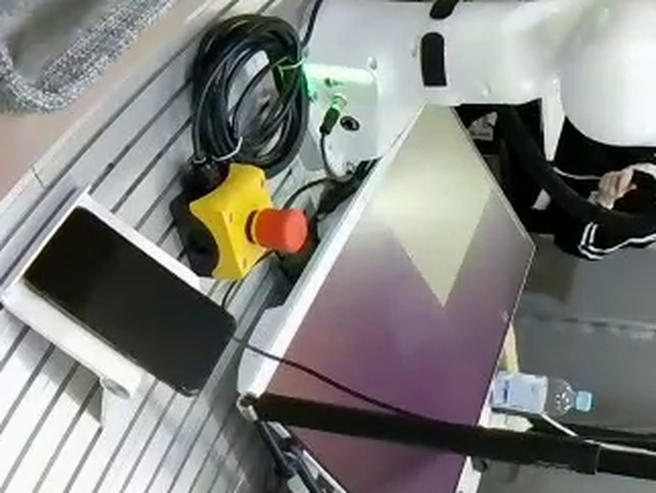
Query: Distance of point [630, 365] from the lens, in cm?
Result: about 279.1 cm
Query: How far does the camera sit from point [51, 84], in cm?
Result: about 21.8 cm
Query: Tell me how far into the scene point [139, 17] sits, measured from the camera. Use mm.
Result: about 255 mm
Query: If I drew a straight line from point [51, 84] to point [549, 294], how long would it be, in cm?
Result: about 312.9 cm
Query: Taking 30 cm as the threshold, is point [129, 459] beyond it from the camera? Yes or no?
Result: yes
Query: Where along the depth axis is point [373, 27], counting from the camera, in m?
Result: about 0.740 m
